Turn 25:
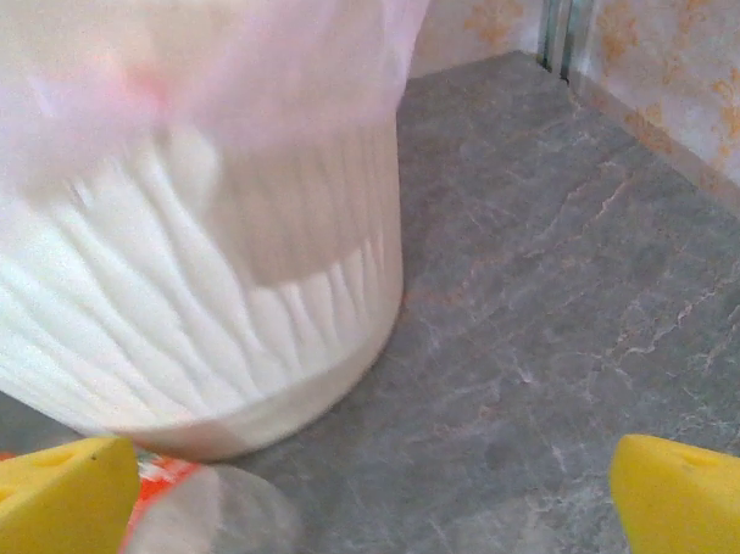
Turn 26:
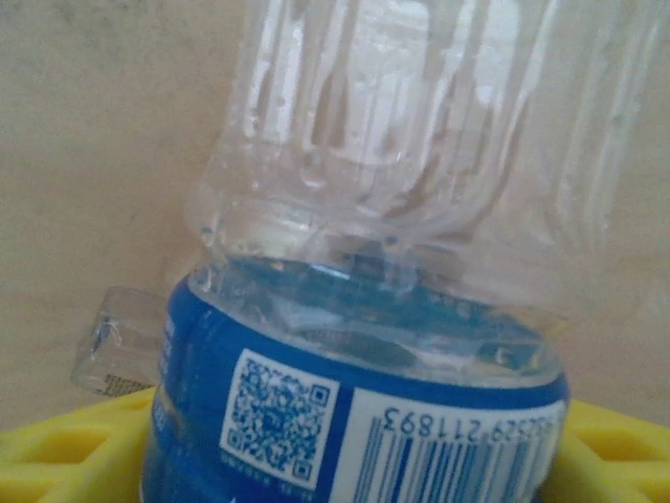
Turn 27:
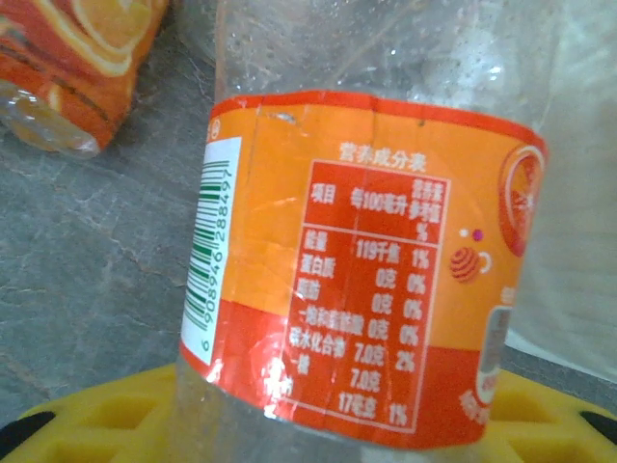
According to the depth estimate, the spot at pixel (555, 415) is 6.3 cm from the camera.
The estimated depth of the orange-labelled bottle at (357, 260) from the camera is 5.1 cm.
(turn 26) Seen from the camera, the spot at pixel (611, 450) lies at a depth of 7.1 cm.
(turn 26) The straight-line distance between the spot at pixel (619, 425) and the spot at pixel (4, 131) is 21.1 cm.
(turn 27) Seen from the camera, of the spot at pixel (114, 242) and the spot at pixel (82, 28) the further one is the spot at pixel (114, 242).
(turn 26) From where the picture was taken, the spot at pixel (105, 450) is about 6.3 cm away.
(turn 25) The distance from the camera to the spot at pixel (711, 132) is 33.3 cm.
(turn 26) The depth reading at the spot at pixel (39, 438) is 6.7 cm.
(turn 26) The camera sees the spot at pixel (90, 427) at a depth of 7.0 cm.
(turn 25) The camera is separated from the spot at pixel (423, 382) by 24.3 cm.
